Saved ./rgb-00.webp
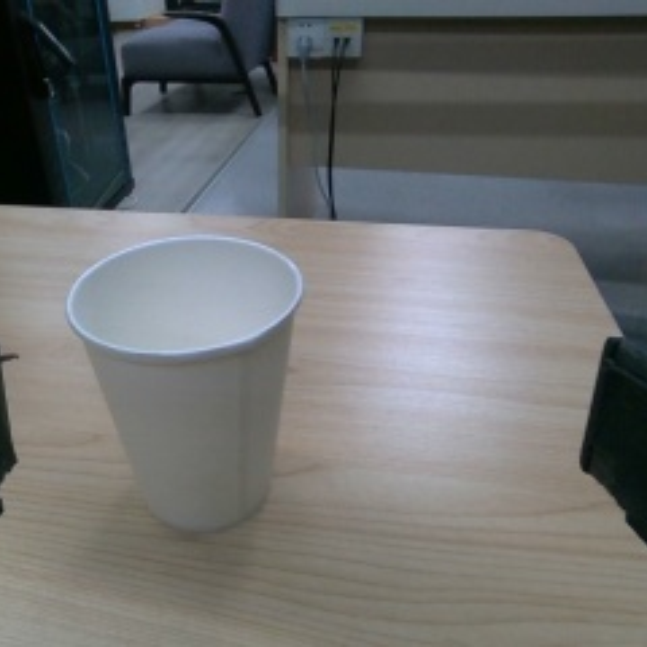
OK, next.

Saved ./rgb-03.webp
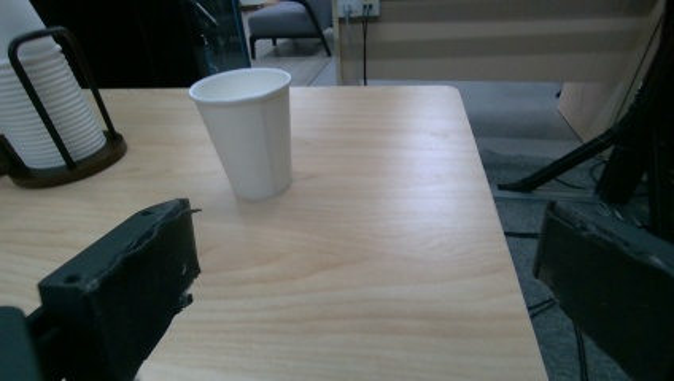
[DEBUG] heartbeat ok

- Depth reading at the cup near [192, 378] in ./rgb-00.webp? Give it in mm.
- Close to 167 mm.
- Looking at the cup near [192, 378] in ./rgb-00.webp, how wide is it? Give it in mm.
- 61 mm
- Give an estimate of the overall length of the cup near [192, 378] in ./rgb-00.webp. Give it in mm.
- 101 mm.
